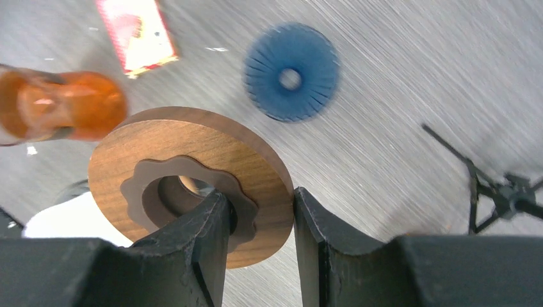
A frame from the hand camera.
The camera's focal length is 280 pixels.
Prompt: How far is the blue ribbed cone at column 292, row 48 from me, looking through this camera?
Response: 28.8 centimetres

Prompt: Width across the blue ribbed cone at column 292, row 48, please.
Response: 9.3 centimetres

